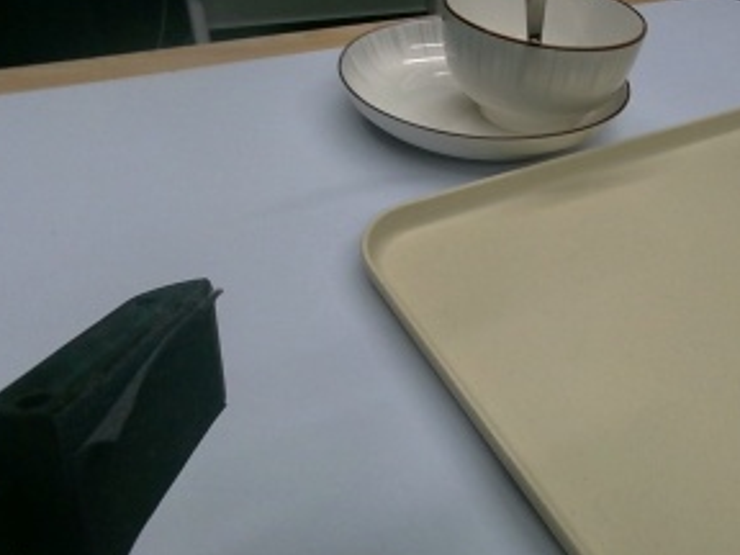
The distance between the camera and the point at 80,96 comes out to 37.9 centimeters.
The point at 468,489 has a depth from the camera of 17.9 centimeters.
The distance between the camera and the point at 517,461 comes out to 17.4 centimeters.
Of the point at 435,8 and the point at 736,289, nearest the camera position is the point at 736,289.
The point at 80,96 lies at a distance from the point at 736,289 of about 39.9 centimeters.
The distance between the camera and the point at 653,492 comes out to 17.4 centimeters.
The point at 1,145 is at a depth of 33.4 centimeters.
